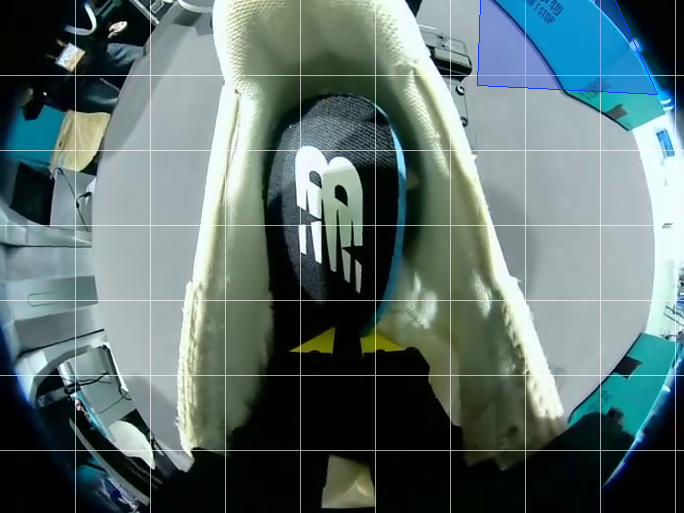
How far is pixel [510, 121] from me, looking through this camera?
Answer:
roughly 12.6 cm
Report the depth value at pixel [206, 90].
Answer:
roughly 14.3 cm
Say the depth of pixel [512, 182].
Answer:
roughly 12.6 cm
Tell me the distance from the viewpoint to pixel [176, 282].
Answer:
roughly 14.2 cm
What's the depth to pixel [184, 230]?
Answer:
roughly 14.2 cm
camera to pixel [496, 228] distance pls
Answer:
roughly 12.8 cm
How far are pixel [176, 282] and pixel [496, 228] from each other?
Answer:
roughly 24.0 cm
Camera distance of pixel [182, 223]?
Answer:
roughly 14.2 cm
